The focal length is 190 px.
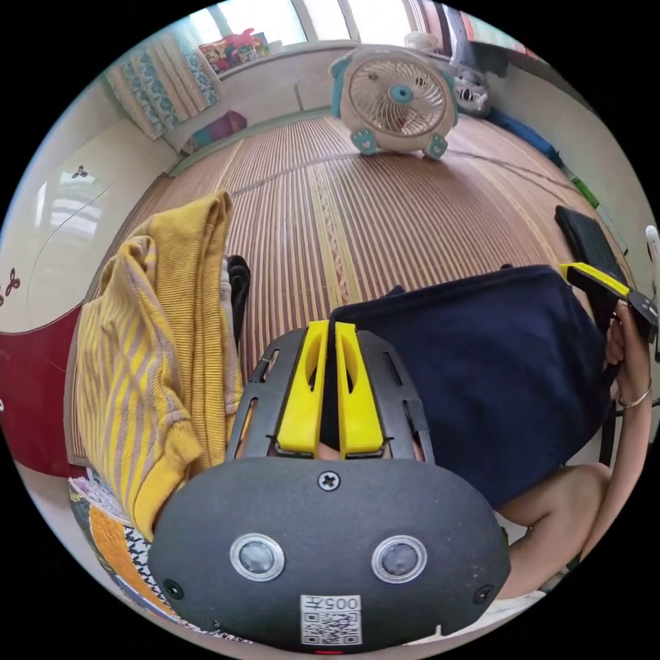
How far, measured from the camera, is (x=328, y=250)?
273 mm

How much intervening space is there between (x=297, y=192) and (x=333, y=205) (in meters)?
0.102

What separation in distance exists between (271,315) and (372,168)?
1.315ft

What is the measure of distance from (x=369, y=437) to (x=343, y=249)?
0.262 metres

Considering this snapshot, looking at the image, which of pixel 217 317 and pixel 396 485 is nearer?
pixel 396 485

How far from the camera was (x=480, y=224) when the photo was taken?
0.256 meters

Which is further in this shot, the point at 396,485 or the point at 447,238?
the point at 447,238

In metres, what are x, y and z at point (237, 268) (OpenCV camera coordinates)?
(-0.136, -0.094, 0.247)

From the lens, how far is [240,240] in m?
0.321

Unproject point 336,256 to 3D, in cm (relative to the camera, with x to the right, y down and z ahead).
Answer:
(0.5, -11.3, 26.8)

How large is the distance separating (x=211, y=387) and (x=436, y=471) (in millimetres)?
158

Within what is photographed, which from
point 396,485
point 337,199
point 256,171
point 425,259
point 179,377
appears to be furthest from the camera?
point 256,171

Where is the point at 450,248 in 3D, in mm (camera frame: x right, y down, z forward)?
(181, -132, 248)

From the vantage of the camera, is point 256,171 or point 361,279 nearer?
point 361,279

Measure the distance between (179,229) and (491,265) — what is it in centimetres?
40.4

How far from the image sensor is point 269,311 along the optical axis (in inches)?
10.17

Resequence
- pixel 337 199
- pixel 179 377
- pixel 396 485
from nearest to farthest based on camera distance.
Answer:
pixel 396 485 → pixel 179 377 → pixel 337 199

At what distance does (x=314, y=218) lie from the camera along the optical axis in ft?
0.987

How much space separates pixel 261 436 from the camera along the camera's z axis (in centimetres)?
6.3

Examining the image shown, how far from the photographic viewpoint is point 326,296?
9.94 inches

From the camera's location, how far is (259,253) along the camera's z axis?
297 mm

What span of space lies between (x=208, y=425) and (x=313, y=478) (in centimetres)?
12.6

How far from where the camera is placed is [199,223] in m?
0.134
